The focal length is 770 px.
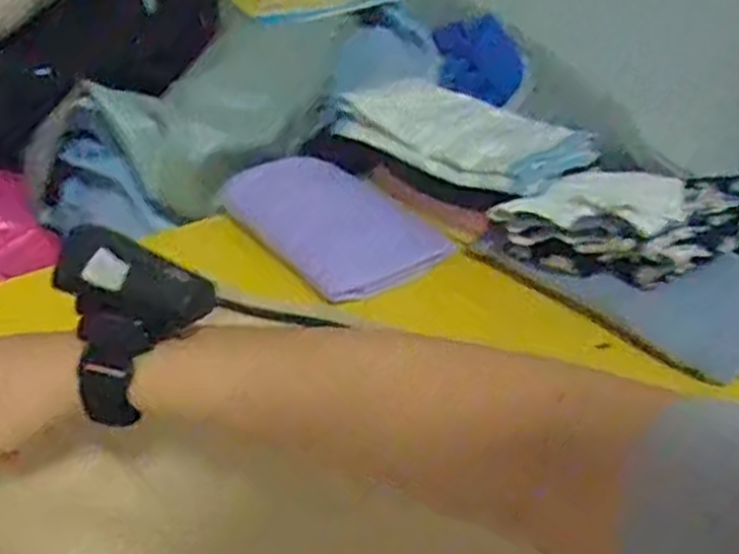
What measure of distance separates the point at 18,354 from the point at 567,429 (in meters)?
0.277

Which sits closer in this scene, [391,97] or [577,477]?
[577,477]

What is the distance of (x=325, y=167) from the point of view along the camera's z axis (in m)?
0.774

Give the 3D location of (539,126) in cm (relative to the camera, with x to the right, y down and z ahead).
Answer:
(15.5, -13.8, 70.6)

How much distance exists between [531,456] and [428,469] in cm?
4.8

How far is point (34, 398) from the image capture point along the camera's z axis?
39.1 centimetres

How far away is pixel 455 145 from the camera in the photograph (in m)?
0.708

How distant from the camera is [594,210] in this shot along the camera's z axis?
595 millimetres

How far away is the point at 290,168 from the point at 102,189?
208mm

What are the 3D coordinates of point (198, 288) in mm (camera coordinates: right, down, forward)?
(-77, 5, 347)

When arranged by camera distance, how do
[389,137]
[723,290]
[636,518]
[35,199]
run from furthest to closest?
[35,199] > [389,137] > [723,290] > [636,518]

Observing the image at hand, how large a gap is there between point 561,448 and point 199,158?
0.543 metres

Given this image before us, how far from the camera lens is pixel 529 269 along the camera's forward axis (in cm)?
67.6

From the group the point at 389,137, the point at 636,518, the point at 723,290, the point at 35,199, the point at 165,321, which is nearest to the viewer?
the point at 636,518

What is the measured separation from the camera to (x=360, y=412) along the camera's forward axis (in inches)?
14.09

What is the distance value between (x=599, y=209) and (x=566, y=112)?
0.602 m

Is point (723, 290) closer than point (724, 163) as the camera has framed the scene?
Yes

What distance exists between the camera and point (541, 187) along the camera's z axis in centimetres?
64.8

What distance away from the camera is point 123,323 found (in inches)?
13.66

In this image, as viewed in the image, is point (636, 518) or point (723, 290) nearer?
point (636, 518)

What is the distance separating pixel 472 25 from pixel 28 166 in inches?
22.34

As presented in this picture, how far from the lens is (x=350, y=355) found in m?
0.355

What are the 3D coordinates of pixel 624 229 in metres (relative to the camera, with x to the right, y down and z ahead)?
(0.192, -0.036, 0.582)
